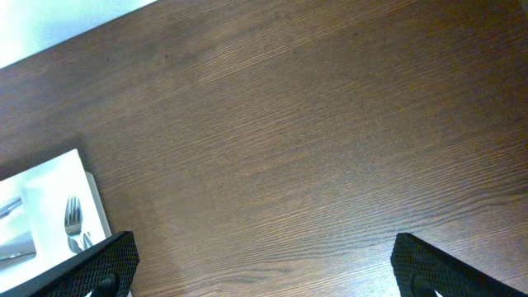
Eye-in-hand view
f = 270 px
Need depth of the fork from the camera. In cm, please. Roughly is fine.
Approx. 36 cm.
Tell me whether the fork is left or right of the end effector.
Left.
